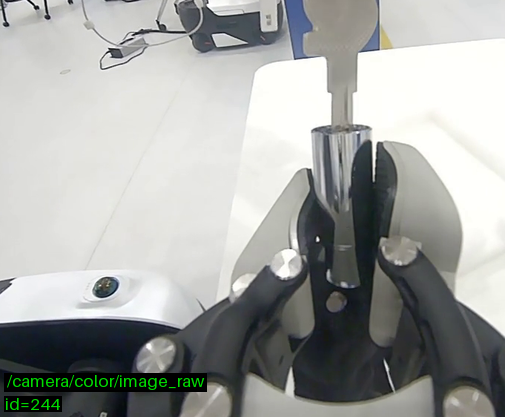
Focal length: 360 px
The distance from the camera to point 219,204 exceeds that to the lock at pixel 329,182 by 1353 mm.
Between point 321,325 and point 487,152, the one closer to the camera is point 321,325.
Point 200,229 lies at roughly 1390 mm from the camera.
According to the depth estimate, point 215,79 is 2242 mm from the camera.
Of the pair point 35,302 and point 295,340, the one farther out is point 35,302.
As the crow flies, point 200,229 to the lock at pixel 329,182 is 1307 mm.
